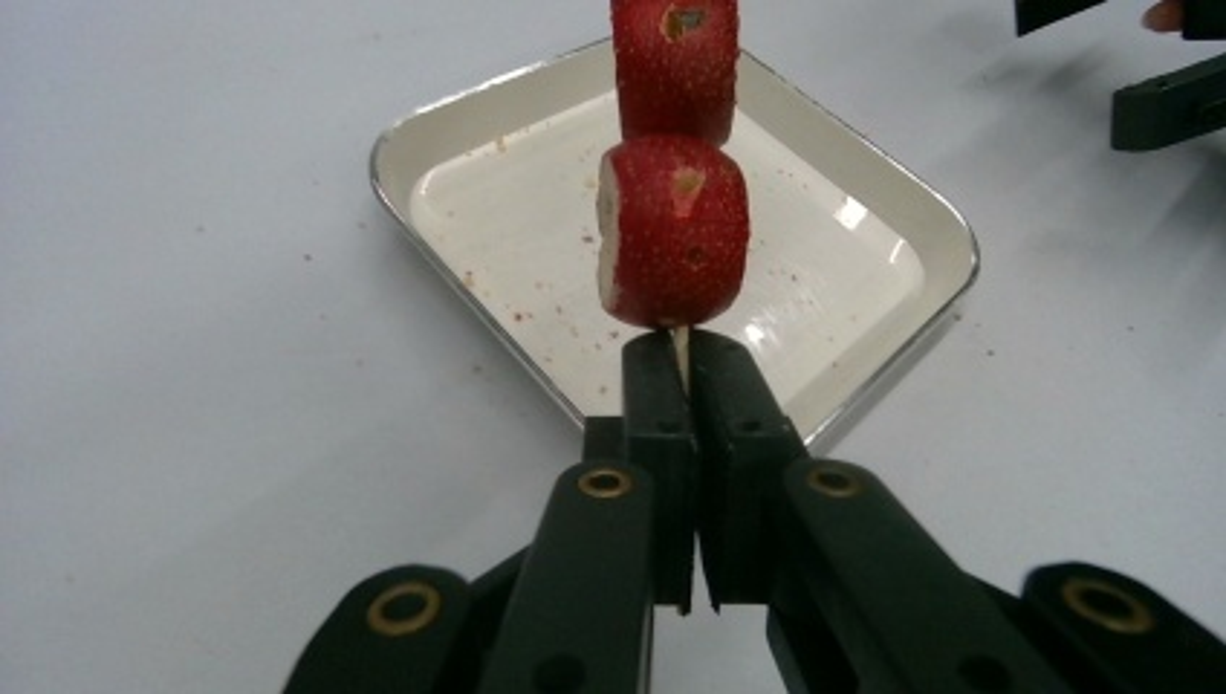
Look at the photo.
[INFO] depth reading for the strawberry at <669, 200> (cm): 8.5
[INFO] the strawberry at <669, 200> width, estimated (cm): 2.1
[INFO] line length the strawberry at <669, 200> to the tray at <863, 267> (cm): 14.5
[INFO] the tray at <863, 267> observed depth (cm): 20.8
